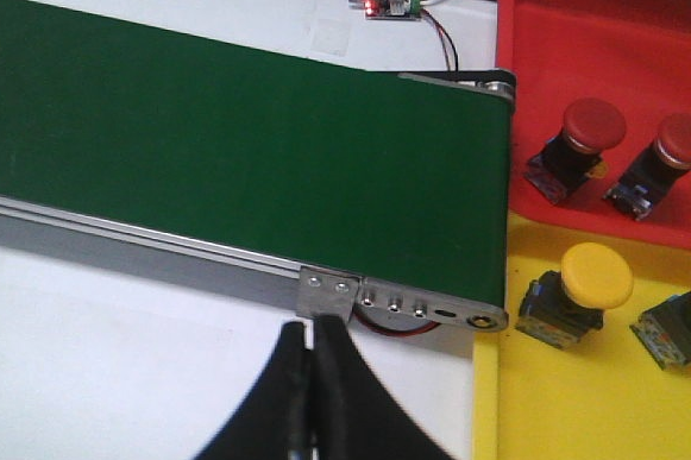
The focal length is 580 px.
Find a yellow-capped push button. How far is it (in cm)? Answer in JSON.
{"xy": [597, 277], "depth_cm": 31.5}
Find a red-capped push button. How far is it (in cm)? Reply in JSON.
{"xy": [594, 124], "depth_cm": 36.5}
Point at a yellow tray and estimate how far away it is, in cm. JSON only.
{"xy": [580, 423], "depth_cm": 34.8}
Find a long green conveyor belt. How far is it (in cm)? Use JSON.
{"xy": [89, 118], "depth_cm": 35.6}
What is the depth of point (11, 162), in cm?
33.7
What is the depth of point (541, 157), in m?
0.412
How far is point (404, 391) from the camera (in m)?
0.354
